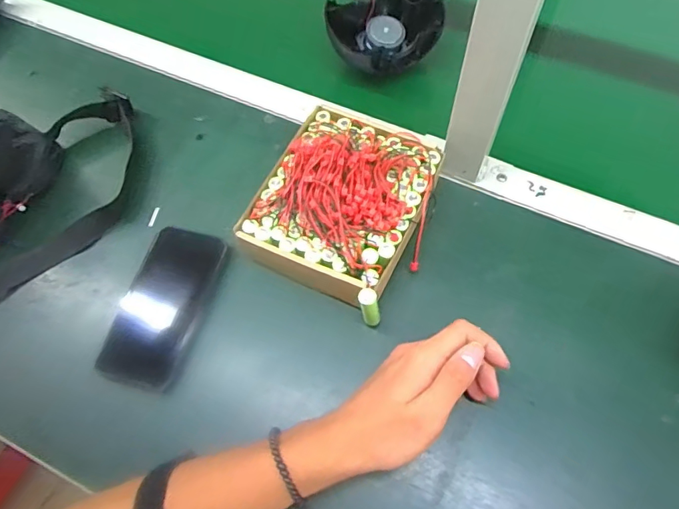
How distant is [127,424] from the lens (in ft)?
1.396

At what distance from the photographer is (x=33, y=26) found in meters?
0.614

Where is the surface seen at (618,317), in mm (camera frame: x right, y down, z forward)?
(253, 57, 438)

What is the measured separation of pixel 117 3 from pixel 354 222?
3.688 ft

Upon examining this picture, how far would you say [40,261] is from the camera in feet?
1.576

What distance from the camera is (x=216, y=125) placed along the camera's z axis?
0.543 m

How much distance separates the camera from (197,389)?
0.437 meters

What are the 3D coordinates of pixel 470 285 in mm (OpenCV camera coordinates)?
(124, 30, 461)

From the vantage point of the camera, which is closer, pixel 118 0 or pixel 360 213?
pixel 360 213

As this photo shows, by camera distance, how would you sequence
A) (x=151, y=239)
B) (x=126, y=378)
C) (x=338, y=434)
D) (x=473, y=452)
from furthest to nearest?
1. (x=151, y=239)
2. (x=126, y=378)
3. (x=473, y=452)
4. (x=338, y=434)

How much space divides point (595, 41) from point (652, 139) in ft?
0.584

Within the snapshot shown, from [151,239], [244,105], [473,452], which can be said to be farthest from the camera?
[244,105]

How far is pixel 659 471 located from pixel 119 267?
0.501m

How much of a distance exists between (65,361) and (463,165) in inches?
16.07

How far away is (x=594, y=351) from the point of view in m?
0.433

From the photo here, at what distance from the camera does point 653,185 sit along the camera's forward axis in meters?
0.773

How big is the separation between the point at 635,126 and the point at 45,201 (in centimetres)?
82.1

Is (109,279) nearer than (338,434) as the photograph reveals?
No

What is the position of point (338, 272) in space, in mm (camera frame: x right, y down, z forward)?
(0, 15, 409)

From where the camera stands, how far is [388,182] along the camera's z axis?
0.432 meters

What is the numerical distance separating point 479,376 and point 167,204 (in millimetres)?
344

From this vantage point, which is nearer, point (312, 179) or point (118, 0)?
point (312, 179)

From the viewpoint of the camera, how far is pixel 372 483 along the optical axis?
0.381 metres
